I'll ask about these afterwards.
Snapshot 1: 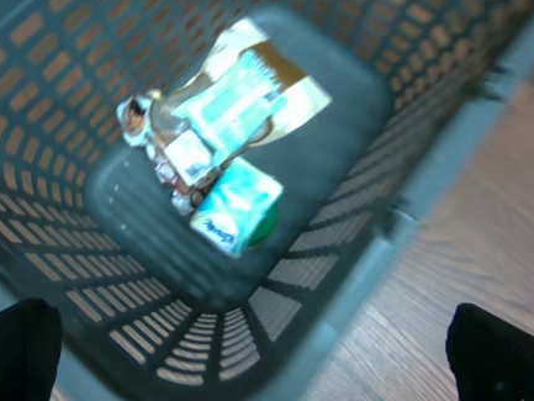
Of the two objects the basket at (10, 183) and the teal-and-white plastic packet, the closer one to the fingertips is the teal-and-white plastic packet.
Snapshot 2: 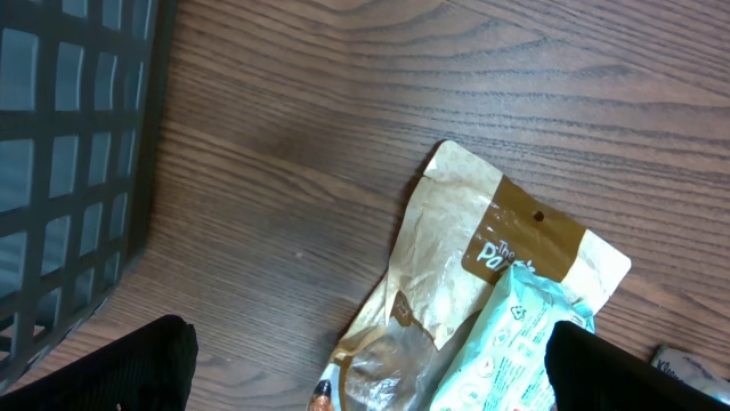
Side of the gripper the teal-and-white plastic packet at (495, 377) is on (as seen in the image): right
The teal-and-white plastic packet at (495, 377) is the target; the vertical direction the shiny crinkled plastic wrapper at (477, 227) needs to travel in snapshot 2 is down.
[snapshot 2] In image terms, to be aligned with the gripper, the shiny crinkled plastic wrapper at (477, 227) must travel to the left.
